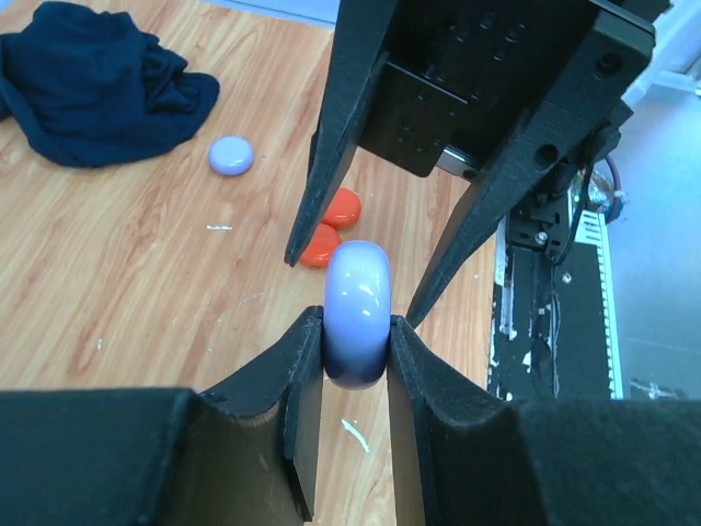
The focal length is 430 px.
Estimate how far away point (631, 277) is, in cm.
46.6
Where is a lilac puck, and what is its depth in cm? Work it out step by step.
Location: (232, 153)
Edges: (208, 155), (253, 155)
Size in the image = 253 - 208 = 45 px
Physical size ≈ 4.9 cm
Depth = focal length · physical size / size in the image = 430 · 4.9 / 45 = 46.8 cm
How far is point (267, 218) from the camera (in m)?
0.462
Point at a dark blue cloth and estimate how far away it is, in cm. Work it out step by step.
Location: (95, 93)
Edges: (45, 155), (138, 29)
Size in the image = √((138 - 45)² + (155 - 29)²) = 157 px
Physical size ≈ 16.8 cm
Depth = focal length · physical size / size in the image = 430 · 16.8 / 157 = 46.0 cm
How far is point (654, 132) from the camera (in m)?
0.588
